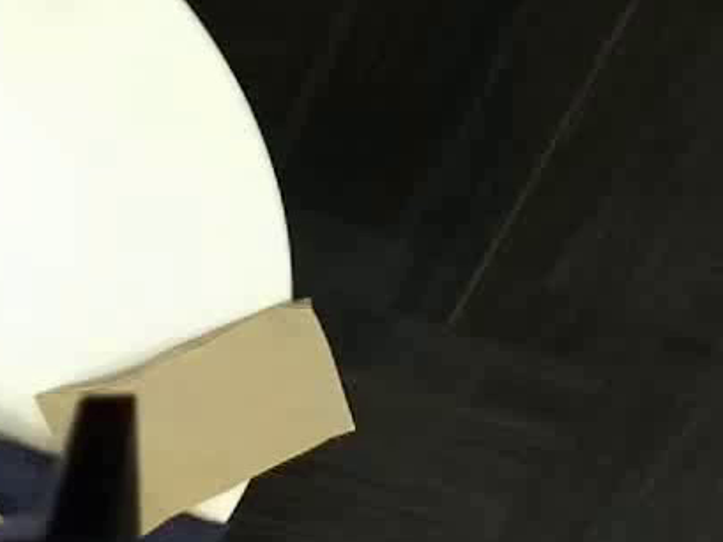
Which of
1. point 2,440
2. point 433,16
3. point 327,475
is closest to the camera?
point 2,440

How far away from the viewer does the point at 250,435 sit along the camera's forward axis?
29.28 inches

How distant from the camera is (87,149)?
639mm

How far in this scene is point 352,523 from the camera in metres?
1.827

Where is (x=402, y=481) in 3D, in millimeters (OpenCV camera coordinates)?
(54, 294, 1813)

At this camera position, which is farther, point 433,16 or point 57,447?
point 433,16

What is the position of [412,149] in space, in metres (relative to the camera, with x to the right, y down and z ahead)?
(0.059, -0.146, 1.568)

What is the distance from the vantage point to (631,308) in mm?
1780

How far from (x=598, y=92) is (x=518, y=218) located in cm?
18.1

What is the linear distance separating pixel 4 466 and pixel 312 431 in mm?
178

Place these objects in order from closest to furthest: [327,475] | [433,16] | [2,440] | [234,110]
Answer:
[234,110], [2,440], [433,16], [327,475]

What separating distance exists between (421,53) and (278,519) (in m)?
0.681

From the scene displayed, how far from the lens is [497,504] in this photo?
1.888 meters

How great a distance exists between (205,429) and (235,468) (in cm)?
3.5

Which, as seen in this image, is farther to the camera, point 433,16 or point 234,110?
point 433,16

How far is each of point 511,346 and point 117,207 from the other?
1.150 metres

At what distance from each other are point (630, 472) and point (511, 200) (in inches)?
20.55

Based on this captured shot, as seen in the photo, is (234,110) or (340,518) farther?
(340,518)

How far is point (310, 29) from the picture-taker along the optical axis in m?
1.455

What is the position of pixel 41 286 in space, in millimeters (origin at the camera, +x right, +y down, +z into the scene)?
(-168, 8, 666)

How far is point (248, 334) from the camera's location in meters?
0.713

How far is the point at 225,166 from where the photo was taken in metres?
0.666

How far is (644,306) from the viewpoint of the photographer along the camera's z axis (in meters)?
1.786
